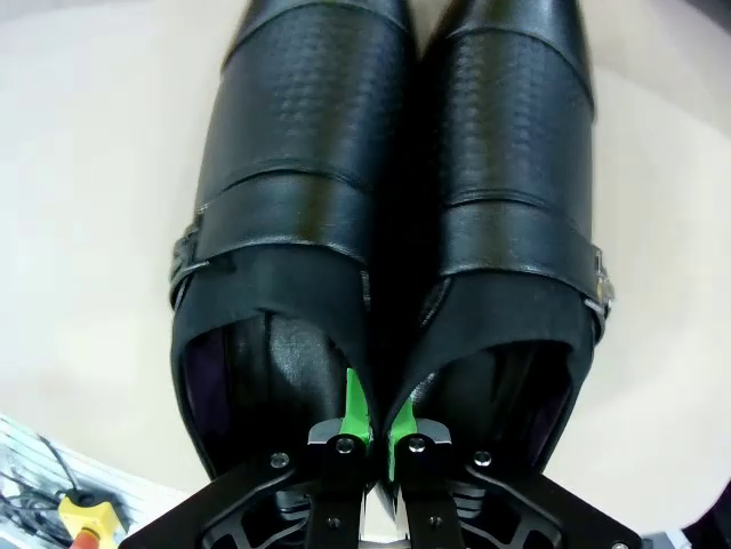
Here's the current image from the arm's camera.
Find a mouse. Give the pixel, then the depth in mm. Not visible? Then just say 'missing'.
missing
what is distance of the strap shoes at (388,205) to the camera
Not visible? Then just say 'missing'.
Approx. 124 mm.
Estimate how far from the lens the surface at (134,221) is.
Approx. 203 mm.
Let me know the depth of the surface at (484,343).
Approx. 98 mm.
